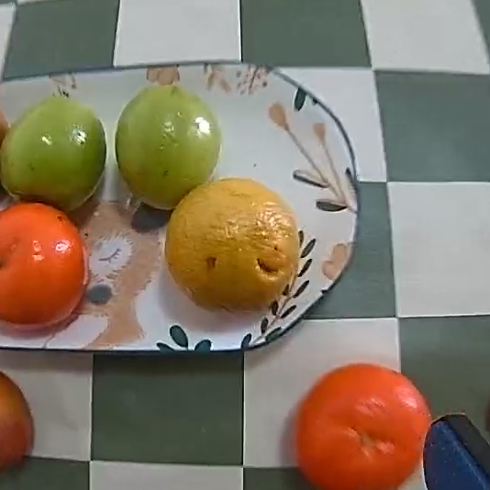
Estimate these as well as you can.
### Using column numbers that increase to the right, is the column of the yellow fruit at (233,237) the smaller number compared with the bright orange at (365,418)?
Yes.

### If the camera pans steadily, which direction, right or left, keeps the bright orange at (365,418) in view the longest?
Right.

